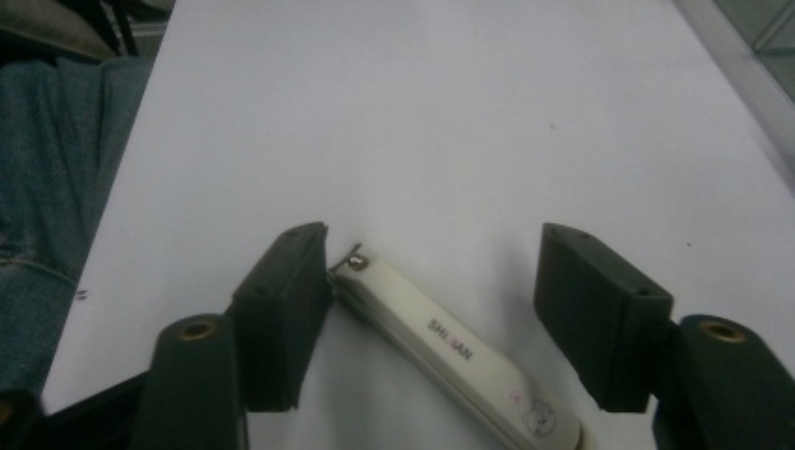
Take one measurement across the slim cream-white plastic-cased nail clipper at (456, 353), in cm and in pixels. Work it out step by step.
Physical size: about 1.5 cm
Opposite edges: (435, 380), (474, 332)
Size in pixels = sqrt((474 - 435)^2 + (380 - 332)^2) = 62 px
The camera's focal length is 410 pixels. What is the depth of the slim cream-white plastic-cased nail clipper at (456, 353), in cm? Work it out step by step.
Depth = focal length * physical size / size in pixels = 410 * 1.5 / 62 = 9.9 cm
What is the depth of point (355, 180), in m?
0.130
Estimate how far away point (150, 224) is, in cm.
12.4
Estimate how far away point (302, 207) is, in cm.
12.6
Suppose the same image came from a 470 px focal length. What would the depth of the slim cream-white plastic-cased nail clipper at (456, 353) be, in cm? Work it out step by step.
Depth = focal length * physical size / size in pixels = 470 * 1.5 / 62 = 11.4 cm
